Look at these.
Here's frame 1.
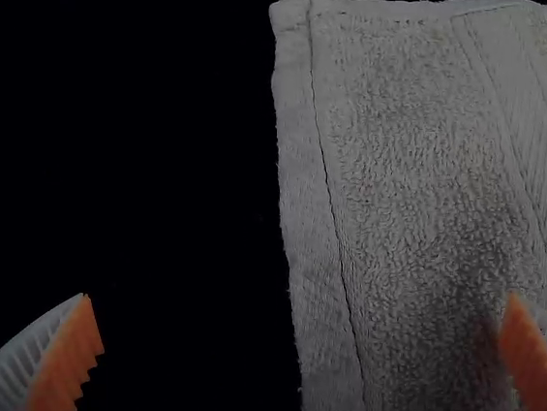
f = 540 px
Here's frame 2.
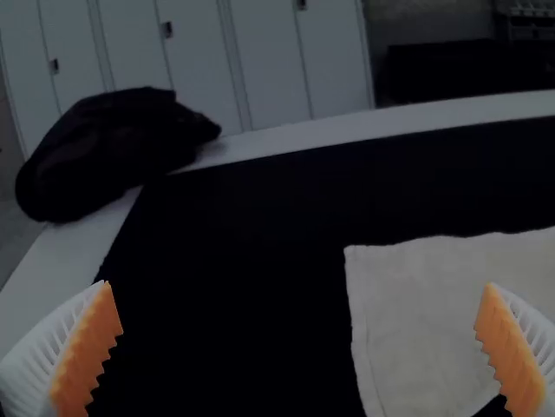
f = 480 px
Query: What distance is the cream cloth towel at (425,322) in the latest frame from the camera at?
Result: approx. 15.9 inches
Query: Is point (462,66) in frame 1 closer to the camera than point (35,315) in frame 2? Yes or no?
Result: yes
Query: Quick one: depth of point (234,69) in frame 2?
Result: approx. 134.5 inches
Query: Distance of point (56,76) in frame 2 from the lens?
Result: approx. 129.1 inches
